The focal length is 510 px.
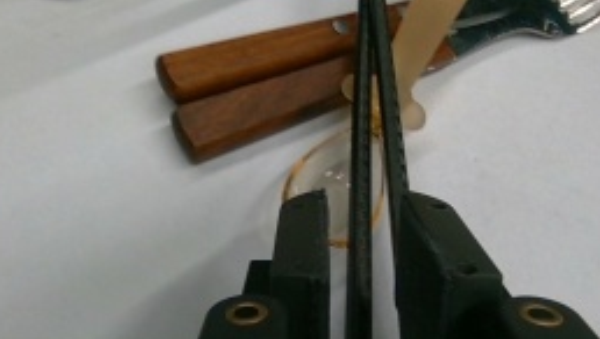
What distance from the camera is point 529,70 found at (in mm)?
190

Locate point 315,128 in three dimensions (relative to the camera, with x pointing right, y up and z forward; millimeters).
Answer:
(5, 13, 162)

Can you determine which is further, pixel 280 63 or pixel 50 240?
pixel 280 63

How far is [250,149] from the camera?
0.15 metres

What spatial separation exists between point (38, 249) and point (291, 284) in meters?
0.09

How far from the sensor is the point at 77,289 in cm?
12.6

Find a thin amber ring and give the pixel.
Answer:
(333, 179)

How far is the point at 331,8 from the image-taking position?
196 mm

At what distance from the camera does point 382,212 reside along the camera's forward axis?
5.40 inches

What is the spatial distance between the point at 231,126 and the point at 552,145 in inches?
4.29

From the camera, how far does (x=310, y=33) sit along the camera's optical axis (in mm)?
169

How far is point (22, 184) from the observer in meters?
0.14

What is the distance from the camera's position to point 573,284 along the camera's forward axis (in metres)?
0.14

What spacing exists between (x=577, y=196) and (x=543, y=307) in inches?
4.21

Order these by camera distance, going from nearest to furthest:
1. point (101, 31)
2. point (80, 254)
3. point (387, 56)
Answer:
point (80, 254) < point (387, 56) < point (101, 31)

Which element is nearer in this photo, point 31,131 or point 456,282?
point 456,282

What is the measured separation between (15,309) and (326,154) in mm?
93

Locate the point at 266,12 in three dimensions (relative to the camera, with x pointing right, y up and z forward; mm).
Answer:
(-12, 58, 190)
